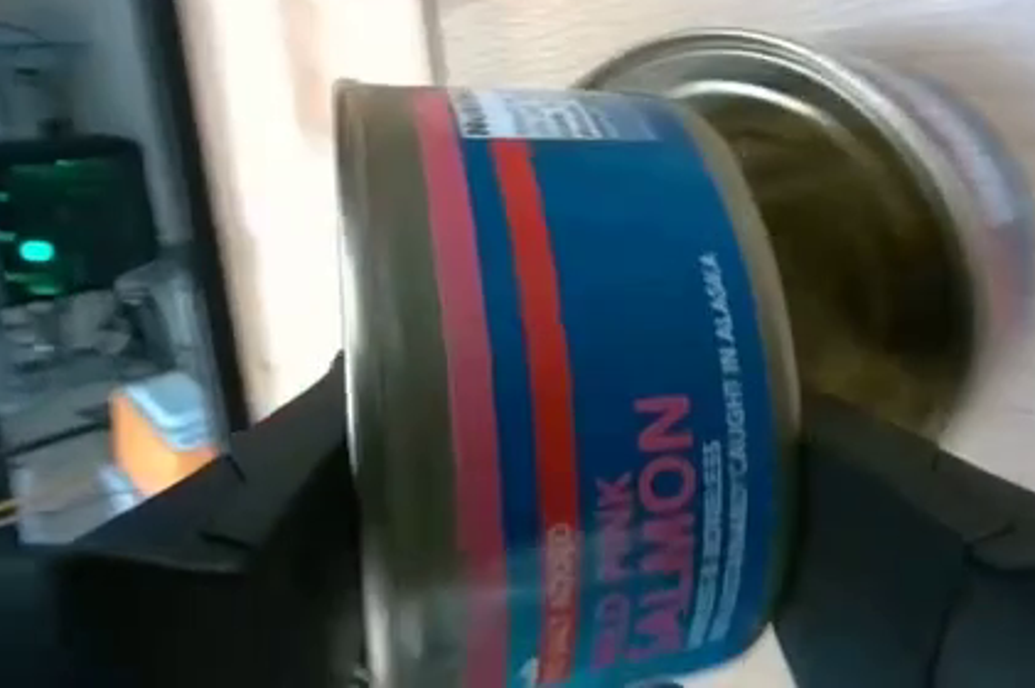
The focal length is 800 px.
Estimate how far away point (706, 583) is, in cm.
7.8
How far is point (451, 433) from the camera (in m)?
0.072
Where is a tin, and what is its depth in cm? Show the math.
Pixel: (574, 414)
Edges: (350, 390), (792, 370)
Apparent size = √((792 − 350)² + (390 − 370)²) = 442 px
Real size ≈ 4.4 cm
Distance = focal length × real size ÷ apparent size = 800 × 4.4 ÷ 442 = 8.0 cm
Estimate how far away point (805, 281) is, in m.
0.115
